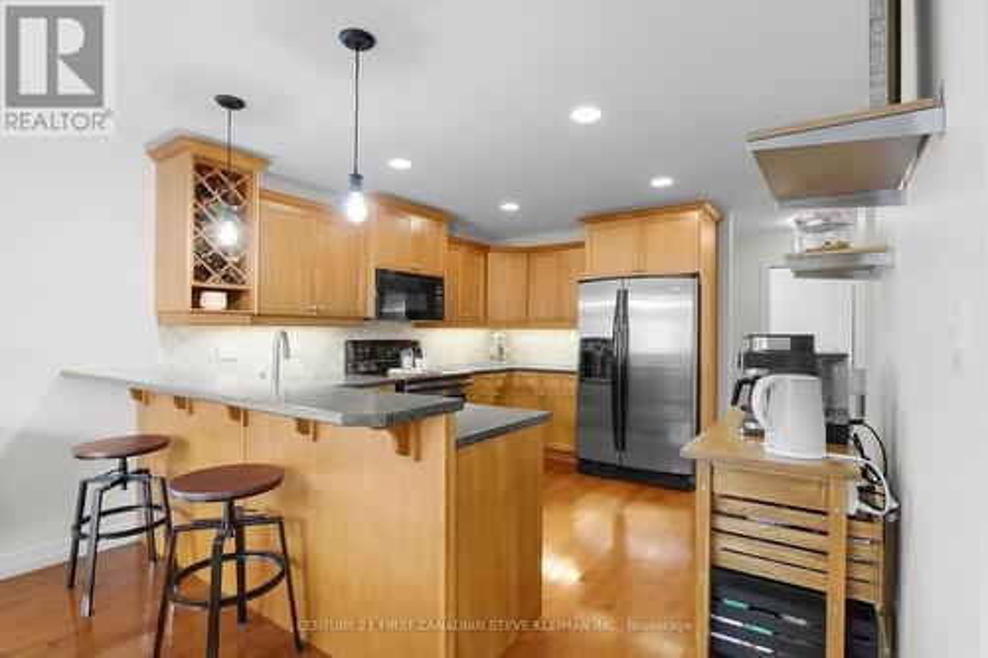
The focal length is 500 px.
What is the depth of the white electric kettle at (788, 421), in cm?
160.4
